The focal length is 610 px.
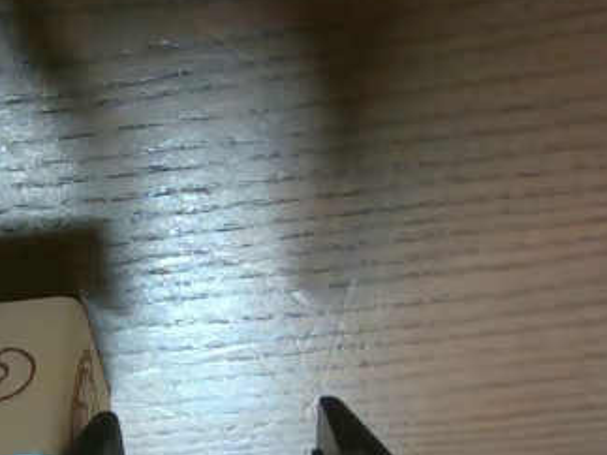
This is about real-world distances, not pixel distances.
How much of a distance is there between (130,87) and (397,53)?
0.036 m

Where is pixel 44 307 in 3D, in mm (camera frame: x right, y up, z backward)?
(-43, -13, -95)

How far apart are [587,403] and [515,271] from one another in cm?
4.7

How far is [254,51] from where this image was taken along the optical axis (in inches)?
3.15

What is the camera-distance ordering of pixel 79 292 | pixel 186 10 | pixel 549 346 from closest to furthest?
pixel 186 10 < pixel 79 292 < pixel 549 346

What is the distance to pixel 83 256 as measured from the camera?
94 millimetres

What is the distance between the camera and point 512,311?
11.8cm

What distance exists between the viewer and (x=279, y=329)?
0.111 m

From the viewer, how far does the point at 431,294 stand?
112 millimetres

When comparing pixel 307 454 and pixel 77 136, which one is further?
pixel 307 454

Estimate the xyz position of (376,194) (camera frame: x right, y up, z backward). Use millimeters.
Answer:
(11, 5, -97)

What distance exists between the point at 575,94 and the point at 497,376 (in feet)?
0.198

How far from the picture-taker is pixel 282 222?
0.097 m

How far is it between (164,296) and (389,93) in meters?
0.049

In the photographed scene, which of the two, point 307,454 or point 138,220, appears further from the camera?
point 307,454

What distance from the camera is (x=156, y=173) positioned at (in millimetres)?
87

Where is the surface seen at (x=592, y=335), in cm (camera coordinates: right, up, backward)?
(5.4, -2.1, -12.7)

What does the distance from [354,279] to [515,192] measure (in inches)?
1.13

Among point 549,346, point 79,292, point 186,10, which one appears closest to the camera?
point 186,10

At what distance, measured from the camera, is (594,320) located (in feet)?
0.406

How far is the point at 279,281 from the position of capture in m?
0.104
